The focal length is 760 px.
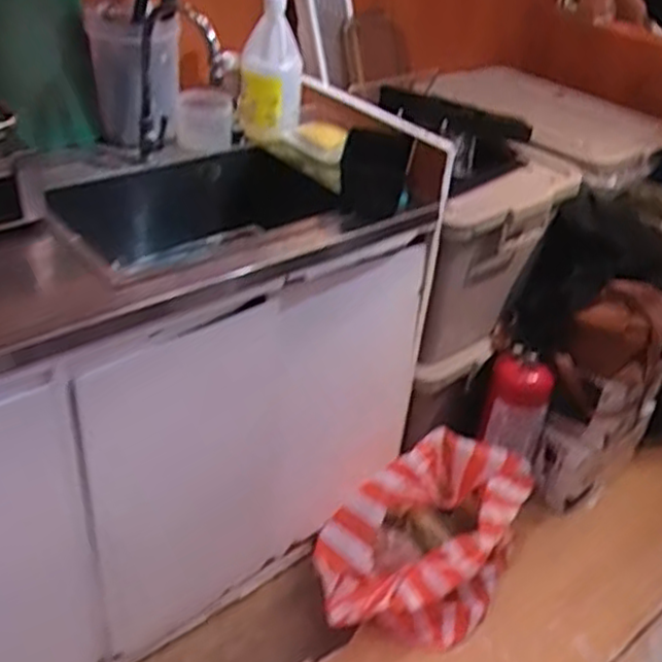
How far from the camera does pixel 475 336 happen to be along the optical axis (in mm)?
1650

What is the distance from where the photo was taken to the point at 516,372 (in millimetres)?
1576

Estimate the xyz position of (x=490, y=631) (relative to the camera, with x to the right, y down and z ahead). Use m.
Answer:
(0.315, 0.593, 1.492)

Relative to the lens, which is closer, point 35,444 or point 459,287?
point 35,444

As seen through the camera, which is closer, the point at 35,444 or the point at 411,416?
the point at 35,444

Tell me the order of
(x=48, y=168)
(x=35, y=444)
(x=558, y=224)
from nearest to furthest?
(x=35, y=444) → (x=48, y=168) → (x=558, y=224)

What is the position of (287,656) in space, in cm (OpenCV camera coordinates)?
(-8.0, 60.7, 141.6)

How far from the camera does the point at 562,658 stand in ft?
4.759

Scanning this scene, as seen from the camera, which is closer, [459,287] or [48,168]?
[48,168]

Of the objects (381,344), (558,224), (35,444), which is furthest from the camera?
(558,224)

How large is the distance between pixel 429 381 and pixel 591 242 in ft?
1.394

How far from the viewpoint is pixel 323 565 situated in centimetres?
145.4

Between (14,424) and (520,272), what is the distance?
1049mm

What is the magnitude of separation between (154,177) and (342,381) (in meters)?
0.504

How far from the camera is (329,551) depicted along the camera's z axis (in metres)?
1.448

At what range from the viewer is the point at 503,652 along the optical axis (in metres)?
1.457

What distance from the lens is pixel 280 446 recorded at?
1.440 metres

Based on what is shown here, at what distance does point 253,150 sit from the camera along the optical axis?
1469 mm

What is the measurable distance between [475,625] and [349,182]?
89.4 centimetres

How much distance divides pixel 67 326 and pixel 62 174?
15.66 inches

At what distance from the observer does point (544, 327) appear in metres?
1.557

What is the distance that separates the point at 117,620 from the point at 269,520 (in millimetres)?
329

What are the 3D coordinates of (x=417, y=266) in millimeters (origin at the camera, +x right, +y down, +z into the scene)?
(156, -116, 1371)
